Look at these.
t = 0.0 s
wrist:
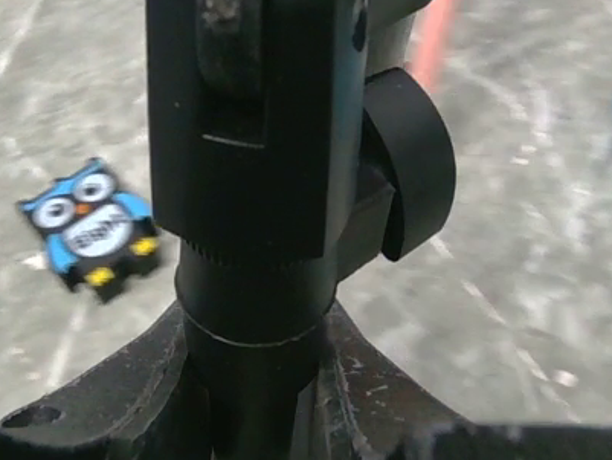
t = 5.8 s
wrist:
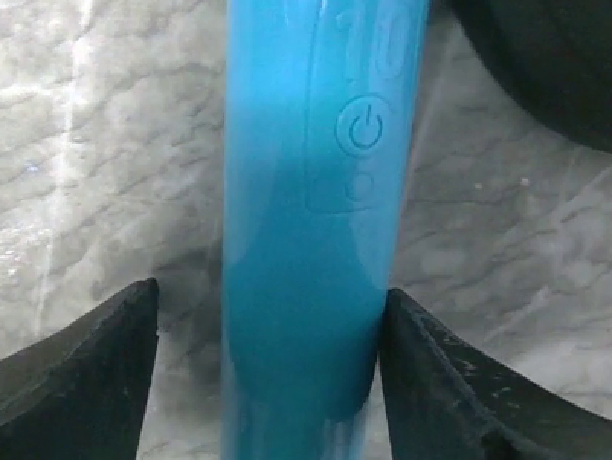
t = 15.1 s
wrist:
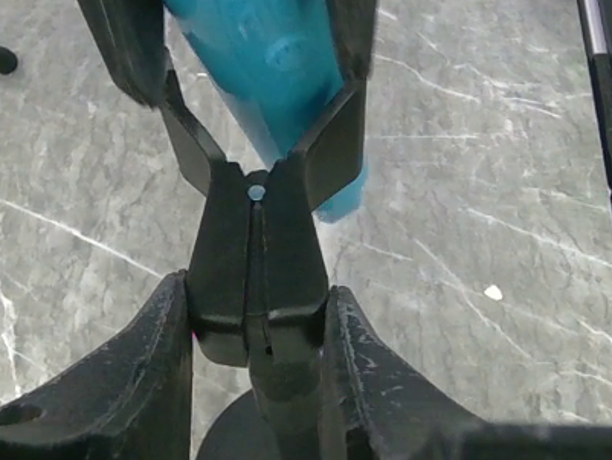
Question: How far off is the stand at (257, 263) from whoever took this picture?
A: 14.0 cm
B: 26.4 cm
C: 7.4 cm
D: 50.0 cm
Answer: A

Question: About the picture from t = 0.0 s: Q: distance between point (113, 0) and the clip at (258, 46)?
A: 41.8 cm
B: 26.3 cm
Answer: A

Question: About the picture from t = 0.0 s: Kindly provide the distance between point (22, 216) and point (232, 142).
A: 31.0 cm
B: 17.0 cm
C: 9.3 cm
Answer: A

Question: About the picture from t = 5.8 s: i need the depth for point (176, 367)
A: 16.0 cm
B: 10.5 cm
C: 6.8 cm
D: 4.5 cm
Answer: A

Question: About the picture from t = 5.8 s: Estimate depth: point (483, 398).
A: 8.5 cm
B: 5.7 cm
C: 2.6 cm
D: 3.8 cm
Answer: A

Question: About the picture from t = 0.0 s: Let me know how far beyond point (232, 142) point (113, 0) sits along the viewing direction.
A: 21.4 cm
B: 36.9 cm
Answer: B

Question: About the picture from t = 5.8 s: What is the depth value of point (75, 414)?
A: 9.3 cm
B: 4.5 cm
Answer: A

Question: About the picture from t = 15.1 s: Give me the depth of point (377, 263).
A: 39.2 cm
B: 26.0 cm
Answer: A

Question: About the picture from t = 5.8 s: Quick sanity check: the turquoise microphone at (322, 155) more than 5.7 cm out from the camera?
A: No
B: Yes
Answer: B

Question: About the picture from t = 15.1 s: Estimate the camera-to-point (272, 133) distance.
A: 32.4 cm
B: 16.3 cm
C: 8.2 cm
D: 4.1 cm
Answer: B

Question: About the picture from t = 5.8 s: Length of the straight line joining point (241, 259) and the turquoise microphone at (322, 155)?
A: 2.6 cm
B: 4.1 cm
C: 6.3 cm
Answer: A

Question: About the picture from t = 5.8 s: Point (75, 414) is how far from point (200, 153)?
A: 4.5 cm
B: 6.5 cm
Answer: B

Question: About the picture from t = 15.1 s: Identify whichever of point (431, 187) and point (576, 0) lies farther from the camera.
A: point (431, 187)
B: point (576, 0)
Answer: B

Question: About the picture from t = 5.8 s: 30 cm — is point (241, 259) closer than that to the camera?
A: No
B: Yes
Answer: B

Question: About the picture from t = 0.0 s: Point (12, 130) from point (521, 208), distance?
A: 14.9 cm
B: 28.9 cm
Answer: B

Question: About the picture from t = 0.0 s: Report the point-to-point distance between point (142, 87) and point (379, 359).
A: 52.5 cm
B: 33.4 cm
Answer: B

